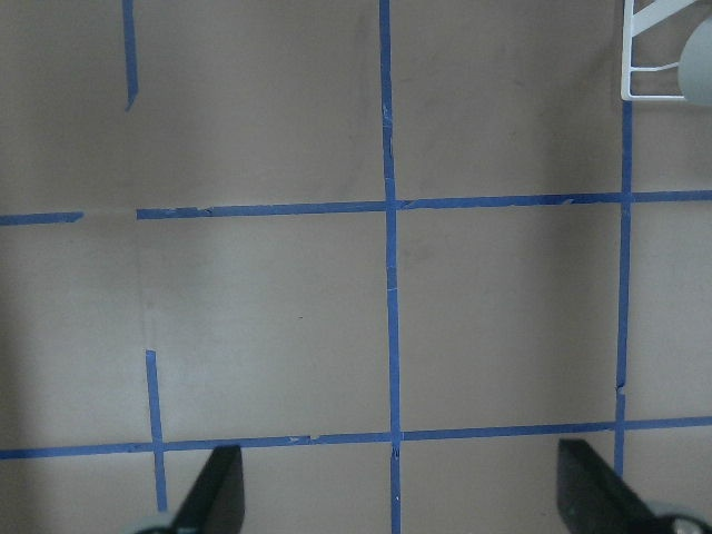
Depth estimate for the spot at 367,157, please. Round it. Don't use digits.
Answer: Twenty inches.
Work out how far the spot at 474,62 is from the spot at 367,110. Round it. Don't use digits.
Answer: Four inches.
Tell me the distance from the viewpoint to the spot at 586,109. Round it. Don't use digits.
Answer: Twenty inches.
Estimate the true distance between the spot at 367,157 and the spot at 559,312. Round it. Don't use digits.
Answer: Ten inches.
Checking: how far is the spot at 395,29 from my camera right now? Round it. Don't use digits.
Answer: Twenty inches.
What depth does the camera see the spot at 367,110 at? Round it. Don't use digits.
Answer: Twenty inches.
